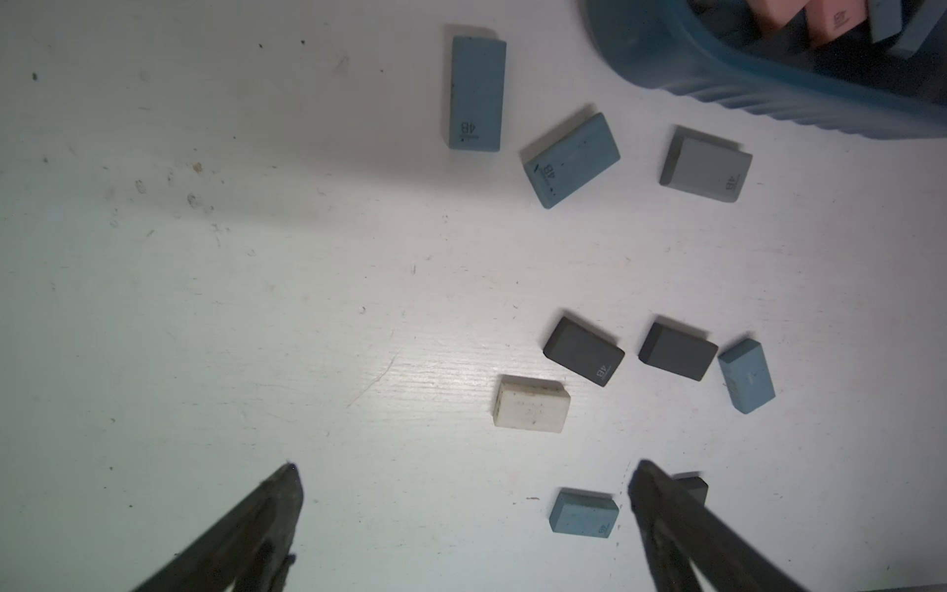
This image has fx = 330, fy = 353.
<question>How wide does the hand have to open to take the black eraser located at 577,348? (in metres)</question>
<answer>0.025 metres, roughly.</answer>
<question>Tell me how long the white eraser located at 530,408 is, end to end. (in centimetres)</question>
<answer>Roughly 4.6 centimetres at its longest.</answer>
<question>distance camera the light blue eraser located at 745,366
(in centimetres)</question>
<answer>Close to 21.8 centimetres.</answer>
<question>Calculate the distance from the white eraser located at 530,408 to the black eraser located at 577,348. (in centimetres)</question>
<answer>I get 4.4 centimetres.</answer>
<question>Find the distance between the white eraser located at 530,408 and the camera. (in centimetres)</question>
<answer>The depth is 20.4 centimetres.</answer>
